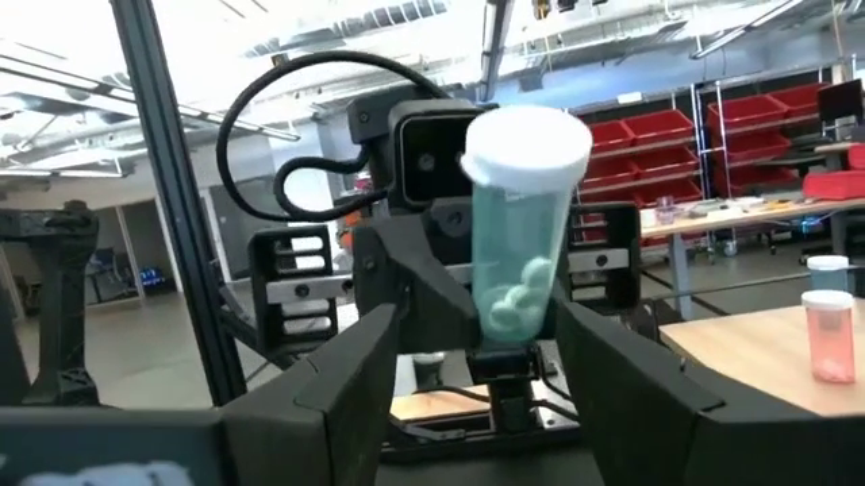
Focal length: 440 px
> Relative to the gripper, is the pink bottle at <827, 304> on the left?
No
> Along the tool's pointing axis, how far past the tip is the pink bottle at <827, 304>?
Around 17.0 centimeters
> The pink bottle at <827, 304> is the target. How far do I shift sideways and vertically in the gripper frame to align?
Right 26.1 centimeters, down 8.8 centimeters
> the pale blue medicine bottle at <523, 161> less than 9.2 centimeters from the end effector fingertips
Yes
